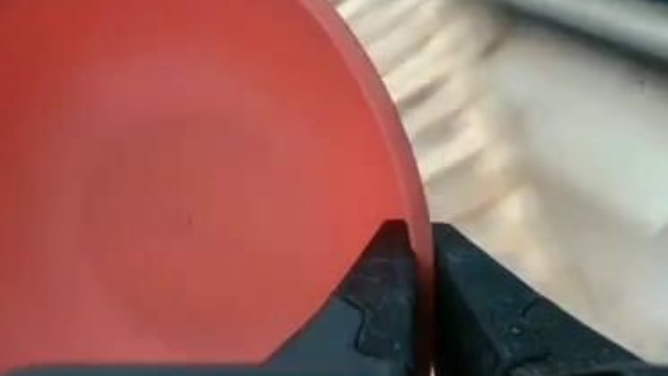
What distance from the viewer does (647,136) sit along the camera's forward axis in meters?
0.39

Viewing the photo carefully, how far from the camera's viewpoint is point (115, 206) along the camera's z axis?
0.476 feet

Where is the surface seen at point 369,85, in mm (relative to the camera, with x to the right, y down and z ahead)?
(6, -17, 92)

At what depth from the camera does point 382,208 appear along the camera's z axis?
11.6 cm

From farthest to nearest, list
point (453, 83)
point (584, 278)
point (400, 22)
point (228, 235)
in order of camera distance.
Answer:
1. point (584, 278)
2. point (400, 22)
3. point (453, 83)
4. point (228, 235)

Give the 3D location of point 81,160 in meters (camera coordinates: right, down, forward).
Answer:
(-0.060, -0.007, 0.143)

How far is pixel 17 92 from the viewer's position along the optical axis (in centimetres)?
13.6

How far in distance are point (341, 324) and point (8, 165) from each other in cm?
11.0

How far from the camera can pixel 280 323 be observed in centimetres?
13.9

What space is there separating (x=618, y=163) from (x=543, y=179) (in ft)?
0.18

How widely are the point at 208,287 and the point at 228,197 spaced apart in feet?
0.08

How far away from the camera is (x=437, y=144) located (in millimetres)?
291

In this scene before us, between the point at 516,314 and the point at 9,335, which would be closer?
the point at 516,314

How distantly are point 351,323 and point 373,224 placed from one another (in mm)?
52

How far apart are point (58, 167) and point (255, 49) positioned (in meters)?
0.06

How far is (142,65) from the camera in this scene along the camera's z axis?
0.431 ft

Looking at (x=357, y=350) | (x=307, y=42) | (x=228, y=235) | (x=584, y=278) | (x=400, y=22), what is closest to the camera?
(x=357, y=350)

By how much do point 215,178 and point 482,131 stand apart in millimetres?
169

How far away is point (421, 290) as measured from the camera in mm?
90

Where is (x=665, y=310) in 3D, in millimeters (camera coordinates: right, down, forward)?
(209, 77, 358)

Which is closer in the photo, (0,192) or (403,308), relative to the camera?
(403,308)

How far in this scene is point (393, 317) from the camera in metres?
0.07
